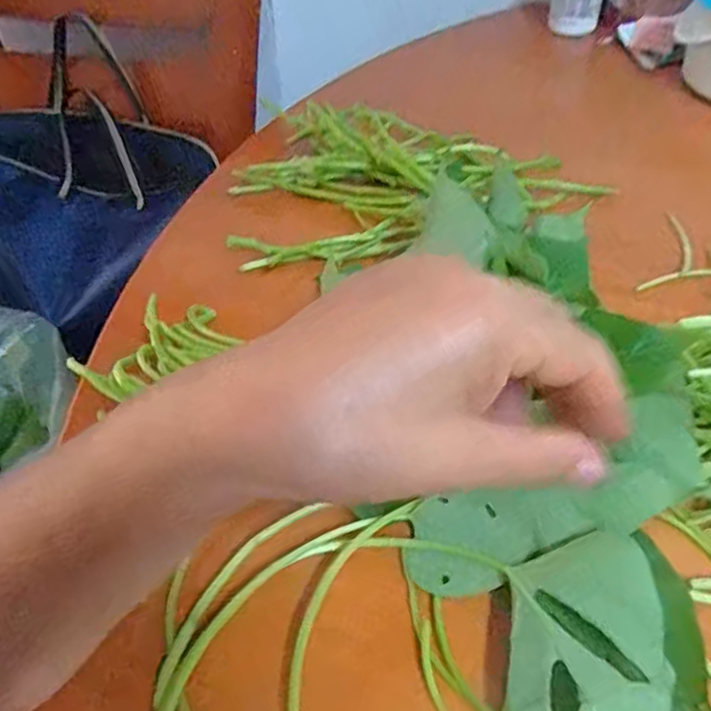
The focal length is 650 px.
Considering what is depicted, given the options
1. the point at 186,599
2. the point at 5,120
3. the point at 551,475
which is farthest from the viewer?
the point at 5,120

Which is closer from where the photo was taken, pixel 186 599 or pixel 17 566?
pixel 17 566

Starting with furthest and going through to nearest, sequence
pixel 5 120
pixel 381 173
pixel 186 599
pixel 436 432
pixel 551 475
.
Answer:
1. pixel 5 120
2. pixel 381 173
3. pixel 186 599
4. pixel 551 475
5. pixel 436 432

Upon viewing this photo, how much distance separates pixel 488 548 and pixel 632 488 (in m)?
0.064

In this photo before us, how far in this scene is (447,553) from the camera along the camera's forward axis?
27.8cm

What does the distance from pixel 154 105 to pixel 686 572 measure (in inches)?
35.52

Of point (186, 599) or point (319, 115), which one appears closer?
point (186, 599)

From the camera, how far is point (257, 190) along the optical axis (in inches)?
19.52

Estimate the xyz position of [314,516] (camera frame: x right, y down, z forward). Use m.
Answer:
(-0.018, 0.072, 0.288)

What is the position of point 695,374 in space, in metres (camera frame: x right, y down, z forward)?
(0.164, 0.009, 0.324)

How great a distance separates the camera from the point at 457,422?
0.187 m

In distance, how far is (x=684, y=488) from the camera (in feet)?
0.904

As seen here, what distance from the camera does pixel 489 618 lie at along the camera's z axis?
10.41 inches

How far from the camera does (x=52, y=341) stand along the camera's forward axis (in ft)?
2.297

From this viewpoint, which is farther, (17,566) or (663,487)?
(663,487)

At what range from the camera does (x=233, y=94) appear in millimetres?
983

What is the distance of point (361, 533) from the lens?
28.2cm

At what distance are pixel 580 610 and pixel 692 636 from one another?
1.72 inches

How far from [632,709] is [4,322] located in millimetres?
706

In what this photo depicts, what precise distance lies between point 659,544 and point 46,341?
0.631 meters

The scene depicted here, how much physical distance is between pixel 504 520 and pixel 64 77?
2.305 ft

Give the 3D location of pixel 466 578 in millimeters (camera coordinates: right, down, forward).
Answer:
(46, 93, 272)

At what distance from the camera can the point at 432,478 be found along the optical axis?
7.60 inches
